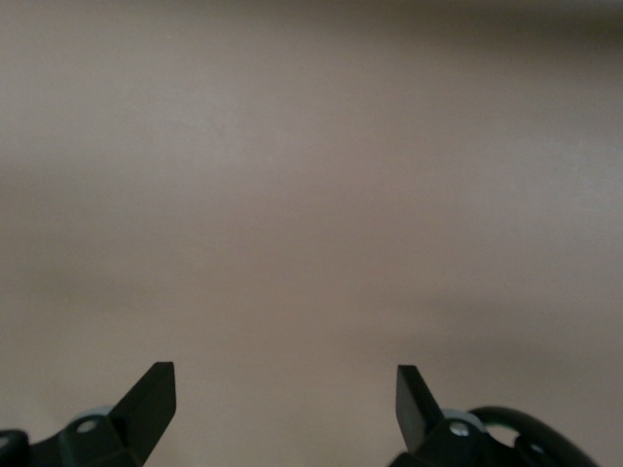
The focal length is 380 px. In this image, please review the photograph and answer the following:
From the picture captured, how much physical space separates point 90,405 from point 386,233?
0.62m

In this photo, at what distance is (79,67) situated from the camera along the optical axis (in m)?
0.62

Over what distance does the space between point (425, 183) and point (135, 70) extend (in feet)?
1.66

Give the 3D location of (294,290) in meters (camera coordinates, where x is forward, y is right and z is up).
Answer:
(0.636, -0.033, -0.093)

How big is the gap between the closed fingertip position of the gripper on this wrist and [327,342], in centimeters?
49.5

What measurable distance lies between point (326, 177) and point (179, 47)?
318 millimetres

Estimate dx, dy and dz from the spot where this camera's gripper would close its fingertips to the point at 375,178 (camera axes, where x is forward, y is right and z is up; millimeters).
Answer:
(441, 109, 150)

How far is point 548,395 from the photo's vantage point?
62.4 centimetres

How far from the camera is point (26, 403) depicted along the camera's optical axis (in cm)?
69.7

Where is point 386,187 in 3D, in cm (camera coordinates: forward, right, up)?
(60.5, 11.7, 7.7)

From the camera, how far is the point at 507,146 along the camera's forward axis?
0.58 meters

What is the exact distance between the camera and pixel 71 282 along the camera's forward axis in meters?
0.66

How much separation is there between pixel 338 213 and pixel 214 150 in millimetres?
228

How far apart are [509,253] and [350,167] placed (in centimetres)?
29.0

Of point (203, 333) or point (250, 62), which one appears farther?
point (203, 333)

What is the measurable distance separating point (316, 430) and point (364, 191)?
42.7 centimetres

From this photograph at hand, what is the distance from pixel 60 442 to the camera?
0.10 m

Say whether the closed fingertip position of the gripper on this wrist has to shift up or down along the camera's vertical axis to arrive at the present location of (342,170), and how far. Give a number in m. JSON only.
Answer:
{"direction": "up", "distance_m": 0.163}

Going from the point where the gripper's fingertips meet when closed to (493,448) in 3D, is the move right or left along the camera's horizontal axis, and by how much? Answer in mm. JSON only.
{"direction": "right", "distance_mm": 61}

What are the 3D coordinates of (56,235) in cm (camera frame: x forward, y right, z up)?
(65.5, -45.1, -0.2)

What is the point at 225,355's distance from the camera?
2.159 feet

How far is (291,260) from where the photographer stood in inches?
24.81

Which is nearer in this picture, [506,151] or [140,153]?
[506,151]

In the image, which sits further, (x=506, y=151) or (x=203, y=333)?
(x=203, y=333)

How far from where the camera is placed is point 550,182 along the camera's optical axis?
586mm
